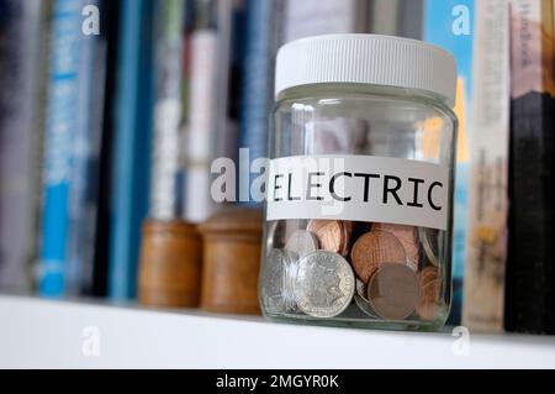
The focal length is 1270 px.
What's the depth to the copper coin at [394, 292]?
Its depth is about 19 in.
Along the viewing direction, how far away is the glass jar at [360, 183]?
Maybe 19 in.
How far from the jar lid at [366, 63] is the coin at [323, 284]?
They're about 3 in apart.
